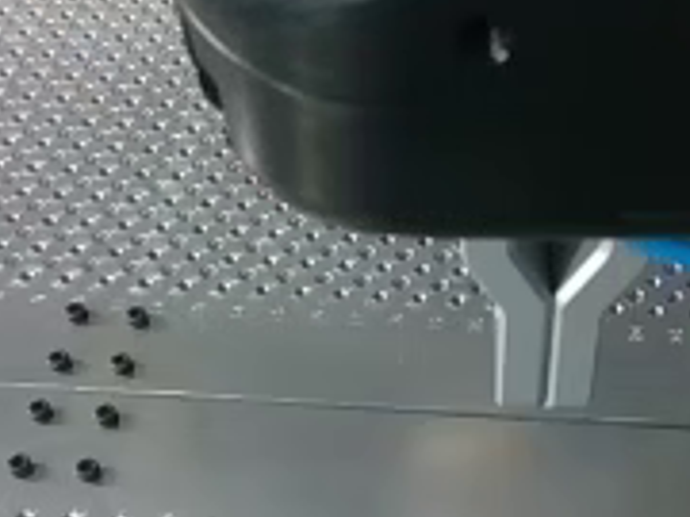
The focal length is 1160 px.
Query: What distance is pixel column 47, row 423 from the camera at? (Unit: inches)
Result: 21.5
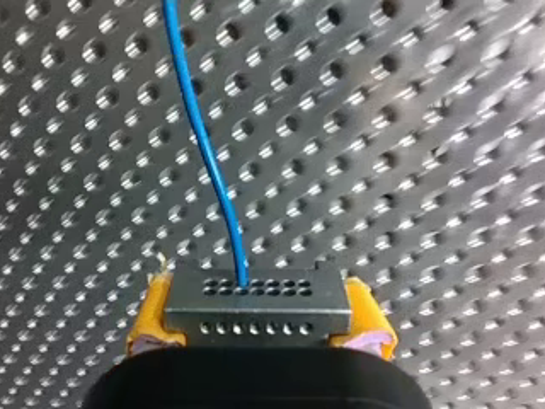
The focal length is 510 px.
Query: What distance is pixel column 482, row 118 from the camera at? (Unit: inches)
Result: 8.3
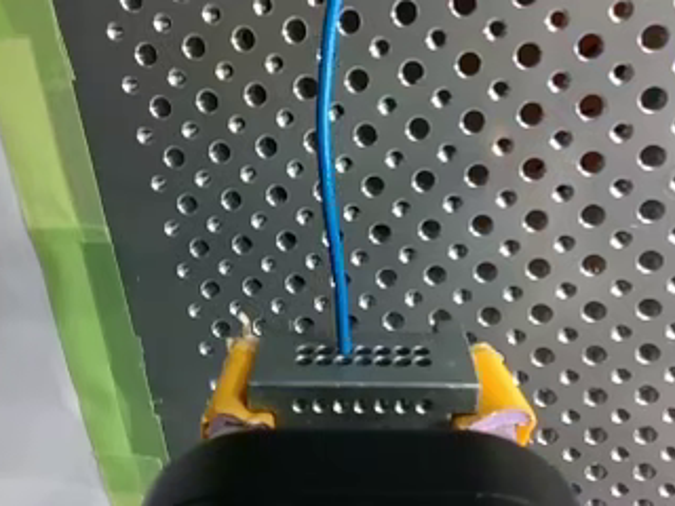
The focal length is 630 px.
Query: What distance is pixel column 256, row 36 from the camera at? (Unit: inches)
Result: 9.3
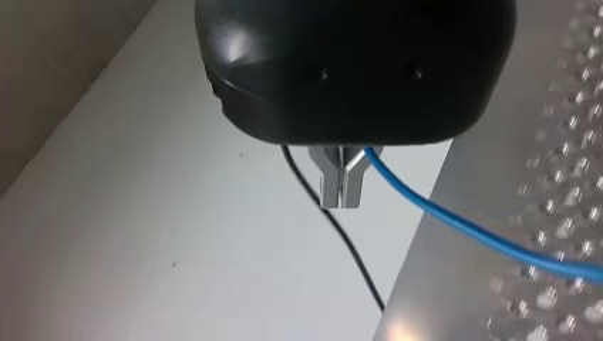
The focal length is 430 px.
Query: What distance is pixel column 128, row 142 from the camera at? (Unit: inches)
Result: 65.9
